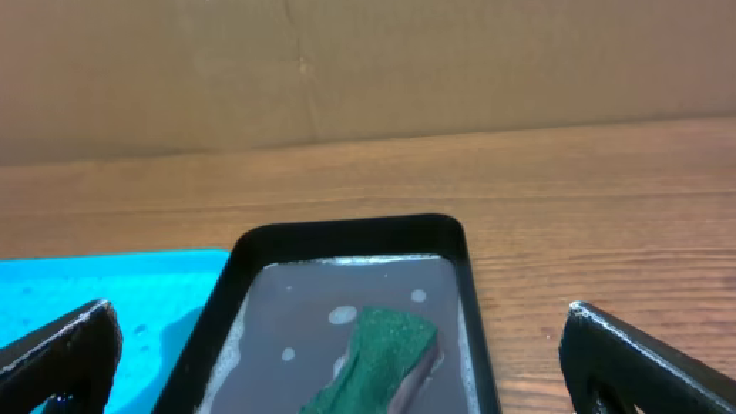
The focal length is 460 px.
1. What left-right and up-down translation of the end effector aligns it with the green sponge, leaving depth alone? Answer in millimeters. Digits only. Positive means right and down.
[36, 168]
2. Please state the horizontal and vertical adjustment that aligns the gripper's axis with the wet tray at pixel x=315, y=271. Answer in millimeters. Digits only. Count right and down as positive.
[-21, 184]
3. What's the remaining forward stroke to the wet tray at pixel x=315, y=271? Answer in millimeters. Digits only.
249
